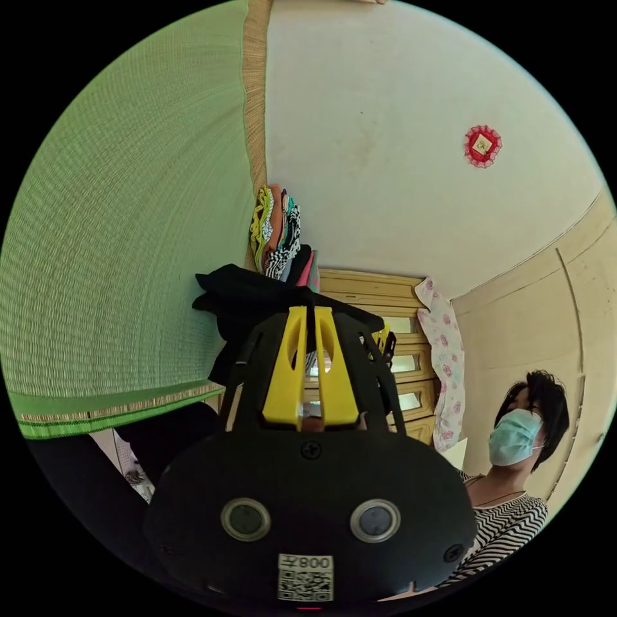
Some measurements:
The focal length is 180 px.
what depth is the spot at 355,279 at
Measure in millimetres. Roughly 1726mm.
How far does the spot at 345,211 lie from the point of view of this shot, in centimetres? Maybe 105.9cm.
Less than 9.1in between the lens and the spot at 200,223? No.
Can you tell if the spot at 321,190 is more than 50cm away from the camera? Yes.
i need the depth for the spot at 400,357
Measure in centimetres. It's 166.6cm away.
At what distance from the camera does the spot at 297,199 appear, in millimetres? Its depth is about 977mm.
